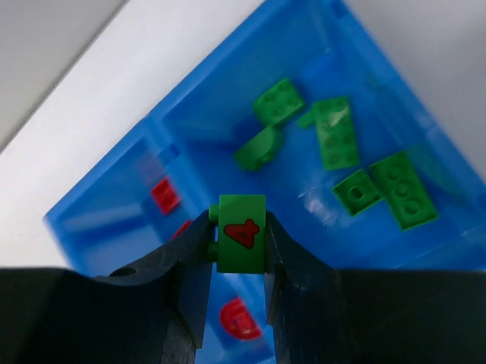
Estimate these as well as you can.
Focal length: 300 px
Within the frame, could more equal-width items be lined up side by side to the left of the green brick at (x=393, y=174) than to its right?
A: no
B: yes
B
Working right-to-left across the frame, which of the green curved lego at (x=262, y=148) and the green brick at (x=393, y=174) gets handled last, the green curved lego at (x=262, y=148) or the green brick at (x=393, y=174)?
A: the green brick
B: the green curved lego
B
